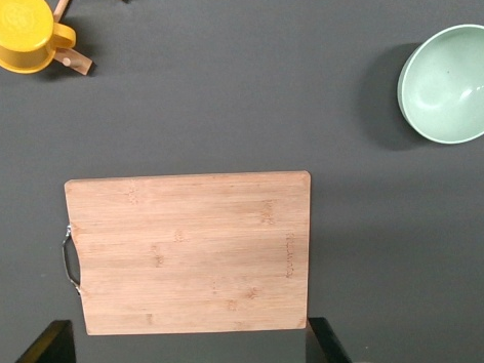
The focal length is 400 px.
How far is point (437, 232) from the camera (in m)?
0.56
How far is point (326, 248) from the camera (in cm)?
57.1
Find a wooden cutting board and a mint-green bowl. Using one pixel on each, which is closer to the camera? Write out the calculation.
Wooden cutting board: at (187, 251), depth ~ 56.1 cm
Mint-green bowl: at (457, 83), depth ~ 50.1 cm
Compare the depths: 50.1 < 56.1
Answer: mint-green bowl
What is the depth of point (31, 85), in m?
0.51
